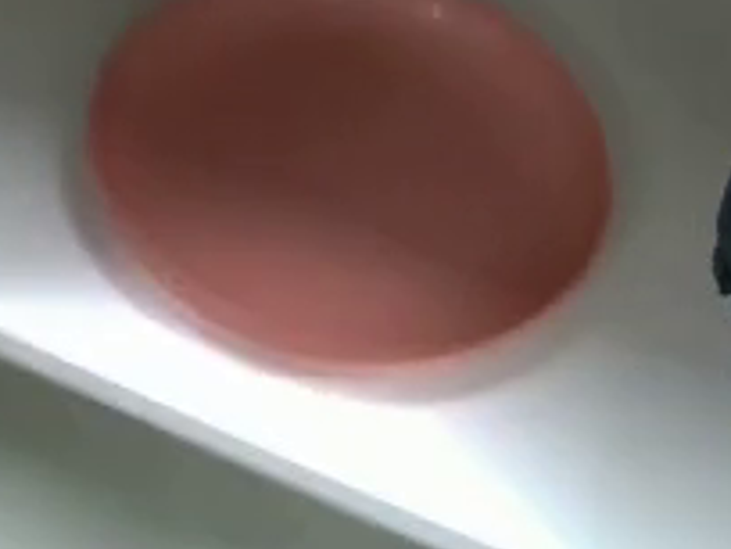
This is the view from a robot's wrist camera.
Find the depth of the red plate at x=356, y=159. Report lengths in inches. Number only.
14.1
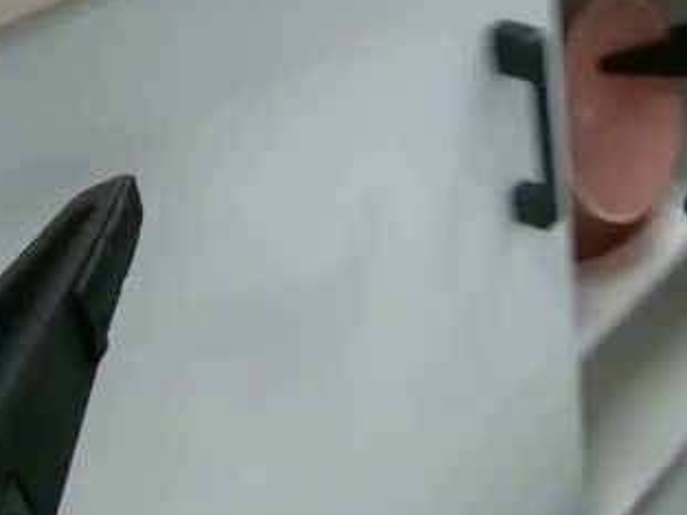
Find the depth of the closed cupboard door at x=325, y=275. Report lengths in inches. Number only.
10.2
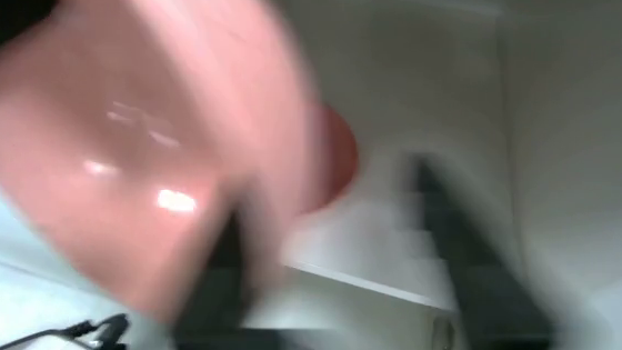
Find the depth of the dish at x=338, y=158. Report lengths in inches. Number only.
13.5
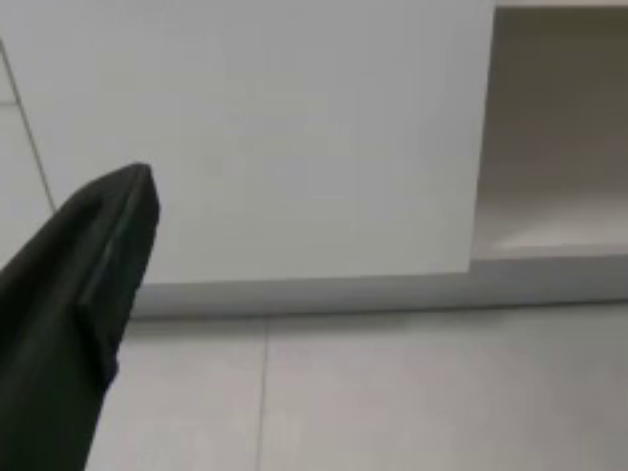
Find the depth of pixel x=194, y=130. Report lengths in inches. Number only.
29.5
